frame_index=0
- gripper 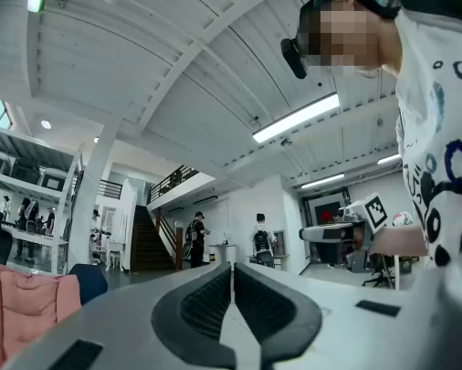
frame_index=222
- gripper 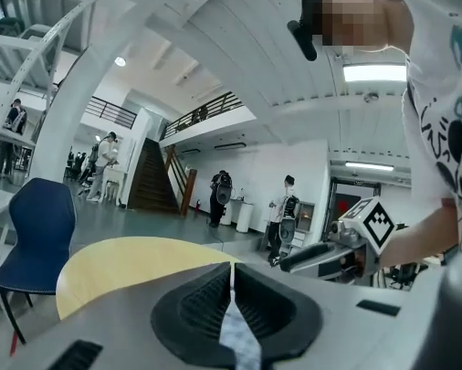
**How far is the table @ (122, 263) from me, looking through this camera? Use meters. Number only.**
0.31

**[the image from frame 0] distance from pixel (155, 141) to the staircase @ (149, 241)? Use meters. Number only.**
3.68

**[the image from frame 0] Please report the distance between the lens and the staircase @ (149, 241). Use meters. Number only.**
4.16

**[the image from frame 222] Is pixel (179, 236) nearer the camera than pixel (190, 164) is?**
yep

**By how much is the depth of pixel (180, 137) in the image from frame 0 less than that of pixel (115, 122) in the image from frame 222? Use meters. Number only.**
2.37

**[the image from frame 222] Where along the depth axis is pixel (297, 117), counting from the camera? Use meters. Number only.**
2.46

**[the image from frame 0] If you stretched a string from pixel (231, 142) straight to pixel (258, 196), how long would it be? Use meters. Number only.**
1.92

